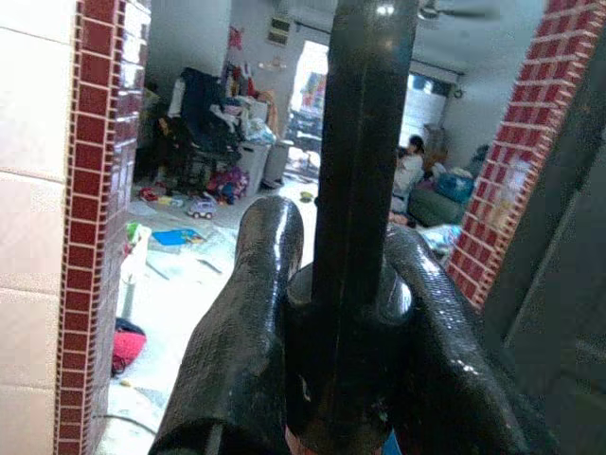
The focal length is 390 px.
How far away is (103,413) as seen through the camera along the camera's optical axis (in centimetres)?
97.3

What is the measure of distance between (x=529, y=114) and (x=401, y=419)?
0.985 metres

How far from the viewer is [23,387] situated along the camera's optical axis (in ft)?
2.745

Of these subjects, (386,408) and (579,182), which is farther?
(579,182)

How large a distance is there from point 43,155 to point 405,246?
782 mm

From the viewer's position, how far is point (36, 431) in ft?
2.878

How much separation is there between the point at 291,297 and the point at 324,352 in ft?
0.034

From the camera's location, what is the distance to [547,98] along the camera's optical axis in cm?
82.5

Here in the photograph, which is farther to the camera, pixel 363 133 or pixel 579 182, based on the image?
pixel 579 182

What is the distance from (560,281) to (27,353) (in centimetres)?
116.3

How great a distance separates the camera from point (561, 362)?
34.58 inches

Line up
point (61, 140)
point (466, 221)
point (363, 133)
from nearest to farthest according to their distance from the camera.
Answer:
point (363, 133), point (61, 140), point (466, 221)

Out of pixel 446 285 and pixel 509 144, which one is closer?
pixel 446 285

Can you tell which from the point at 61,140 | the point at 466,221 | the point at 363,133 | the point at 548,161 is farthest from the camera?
the point at 466,221

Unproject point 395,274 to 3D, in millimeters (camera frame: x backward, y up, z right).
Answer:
(-67, -8, 16)

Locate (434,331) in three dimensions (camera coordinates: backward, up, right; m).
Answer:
(-0.059, -0.016, 0.020)

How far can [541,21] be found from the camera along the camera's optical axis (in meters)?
0.889

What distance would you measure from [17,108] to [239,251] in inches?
30.17

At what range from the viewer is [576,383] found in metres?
0.869

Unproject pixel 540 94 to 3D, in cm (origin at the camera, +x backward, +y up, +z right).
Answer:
(-85.0, 29.5, 52.1)

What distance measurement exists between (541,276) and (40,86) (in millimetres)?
1067

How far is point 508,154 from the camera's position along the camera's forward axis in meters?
0.904

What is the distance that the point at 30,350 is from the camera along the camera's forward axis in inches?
31.84
